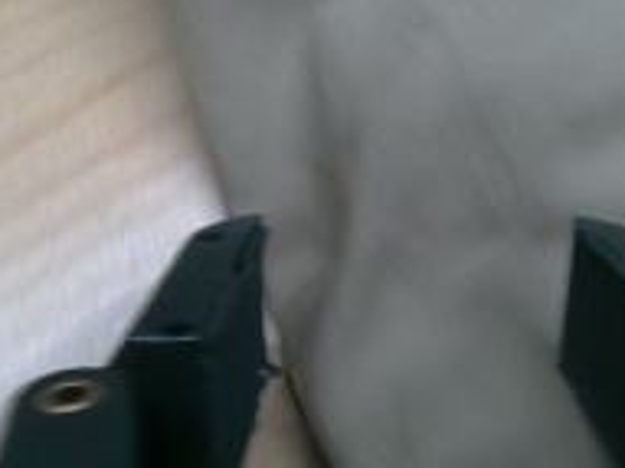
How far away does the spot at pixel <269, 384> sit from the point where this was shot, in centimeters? 9.8
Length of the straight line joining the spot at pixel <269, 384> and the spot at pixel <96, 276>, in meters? 0.043
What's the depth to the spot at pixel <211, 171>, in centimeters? 12.6
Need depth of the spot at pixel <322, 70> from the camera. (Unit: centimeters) 13.0
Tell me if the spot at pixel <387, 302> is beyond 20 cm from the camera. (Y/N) N
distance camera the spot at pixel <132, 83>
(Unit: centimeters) 14.3
